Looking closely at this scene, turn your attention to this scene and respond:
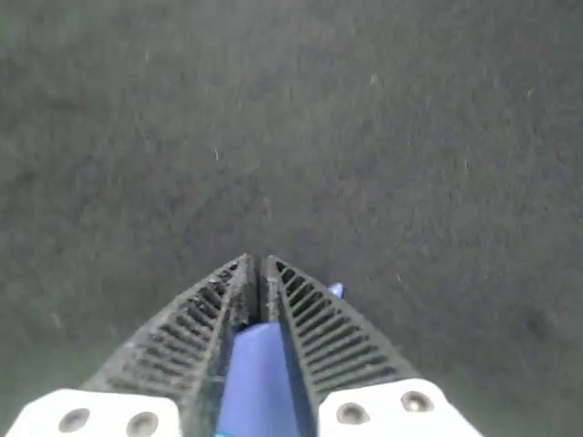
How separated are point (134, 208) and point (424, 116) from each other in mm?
113

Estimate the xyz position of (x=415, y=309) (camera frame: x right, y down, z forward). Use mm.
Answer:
(45, 34, 145)

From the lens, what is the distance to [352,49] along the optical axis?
16.1 cm

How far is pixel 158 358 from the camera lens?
8.8cm

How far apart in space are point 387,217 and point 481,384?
2.61 inches

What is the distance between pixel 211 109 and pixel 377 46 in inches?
2.82

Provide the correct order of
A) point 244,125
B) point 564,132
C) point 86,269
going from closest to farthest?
point 86,269
point 244,125
point 564,132

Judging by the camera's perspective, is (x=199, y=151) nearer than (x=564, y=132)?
Yes

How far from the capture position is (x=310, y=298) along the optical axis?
109 millimetres

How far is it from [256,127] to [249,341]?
72 millimetres

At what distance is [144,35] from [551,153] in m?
0.166

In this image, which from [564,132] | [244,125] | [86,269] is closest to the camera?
[86,269]

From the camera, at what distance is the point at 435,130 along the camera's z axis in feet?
0.532

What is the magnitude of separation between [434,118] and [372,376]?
0.371 feet

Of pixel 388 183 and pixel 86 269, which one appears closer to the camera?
pixel 86 269

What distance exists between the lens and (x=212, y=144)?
0.142 meters

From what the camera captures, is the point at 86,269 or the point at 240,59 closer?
the point at 86,269

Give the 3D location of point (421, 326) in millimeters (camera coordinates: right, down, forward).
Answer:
(47, 40, 144)

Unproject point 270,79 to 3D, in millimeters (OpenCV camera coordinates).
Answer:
(-6, -48, 151)

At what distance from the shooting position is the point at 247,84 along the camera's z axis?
0.149 metres

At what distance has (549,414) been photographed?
5.84 inches

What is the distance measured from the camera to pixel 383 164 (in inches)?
6.07

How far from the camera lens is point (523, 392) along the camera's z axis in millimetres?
148
